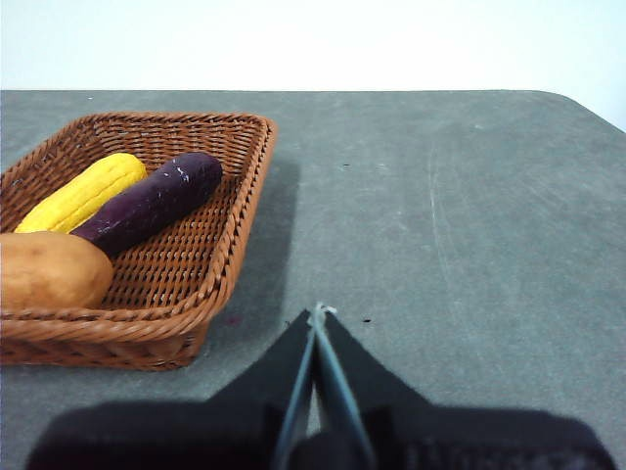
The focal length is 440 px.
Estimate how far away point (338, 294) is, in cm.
31.4
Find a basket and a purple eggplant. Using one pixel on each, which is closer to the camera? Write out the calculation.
Basket: pixel (174, 279), depth ≈ 31.1 cm
Purple eggplant: pixel (179, 186), depth ≈ 34.4 cm
Depths: 31.1 < 34.4
Answer: basket
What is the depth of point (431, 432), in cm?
5.4
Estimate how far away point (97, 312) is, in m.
0.208
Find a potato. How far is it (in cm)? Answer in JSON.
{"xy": [53, 269], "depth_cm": 23.1}
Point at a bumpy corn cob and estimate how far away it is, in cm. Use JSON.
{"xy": [76, 201], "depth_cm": 31.8}
